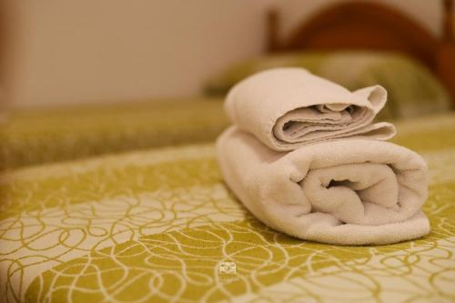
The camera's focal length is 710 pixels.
From this vantage point, how far off is the dark wood headboard post at (272, 30), in feet? Number only.
Answer:
9.6
Along the viewing direction, how far away is the pillow at (354, 76), in feet? Number only.
Answer:
6.8
What's the range from the camera to point (360, 22), in feet? Number only.
Answer:
8.2
depth check: point (452, 41) vs point (288, 126), which is farther
Answer:
point (452, 41)
Is it more than 5.9 feet from the camera to point (270, 171)? Answer yes or no.
Answer:
no
